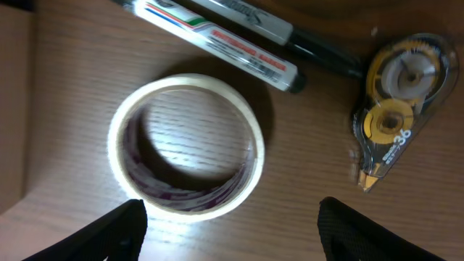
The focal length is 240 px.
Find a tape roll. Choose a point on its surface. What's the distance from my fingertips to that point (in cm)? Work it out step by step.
Where the fingertips would meet: at (229, 215), depth ≈ 9.5 cm
Tape roll: at (175, 204), depth ≈ 15.3 cm
Ahead = object depth - fingertip depth = 15.3 - 9.5 = 5.8 cm
Right of the fingertips ≈ -3.5 cm
Down from the fingertips ≈ 1.4 cm
Total distance = sqrt(ahead^2 + right^2 + down^2) = sqrt(5.8^2 + (-3.5)^2 + 1.4^2) = 6.9 cm
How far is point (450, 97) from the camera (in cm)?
14.7
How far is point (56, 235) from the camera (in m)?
0.18
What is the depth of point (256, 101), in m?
0.15
